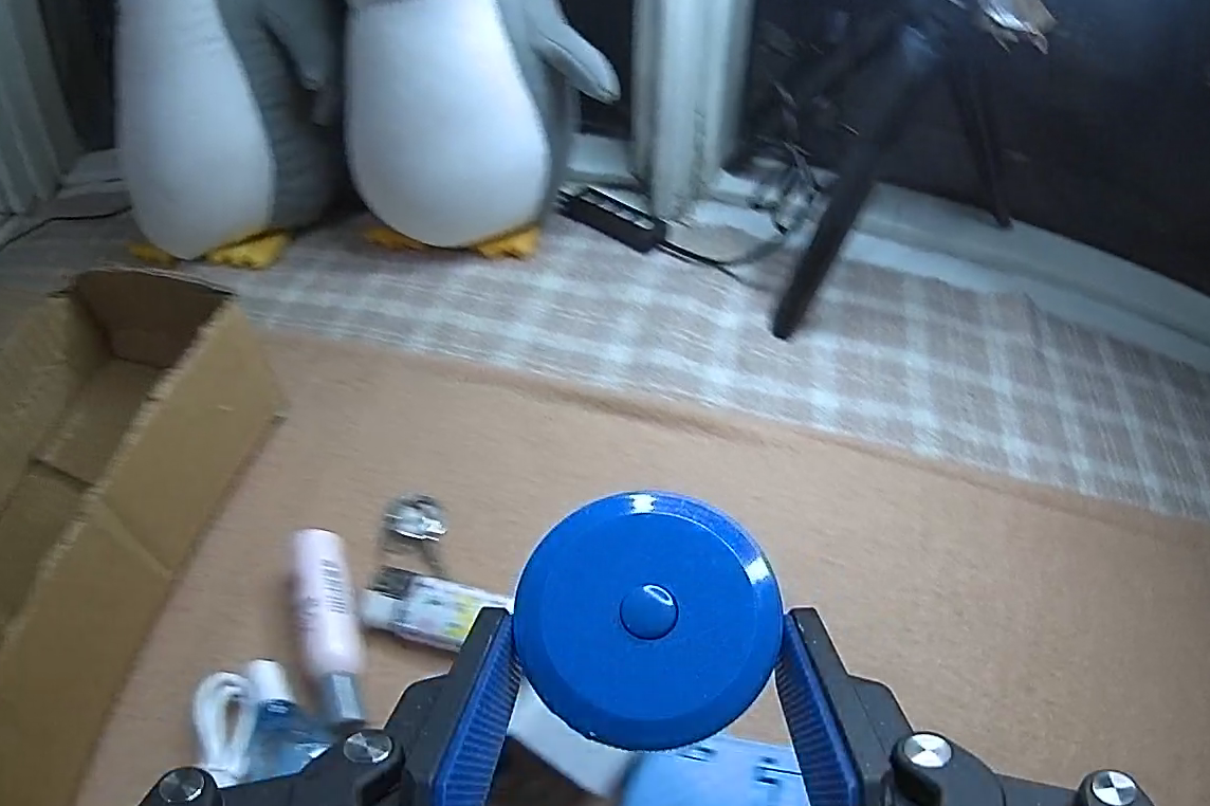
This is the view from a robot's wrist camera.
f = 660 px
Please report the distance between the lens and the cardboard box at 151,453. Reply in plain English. The distance between the camera and the cardboard box at 151,453 comes out to 183 mm.
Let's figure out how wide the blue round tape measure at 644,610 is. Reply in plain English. The breadth of the blue round tape measure at 644,610 is about 46 mm.
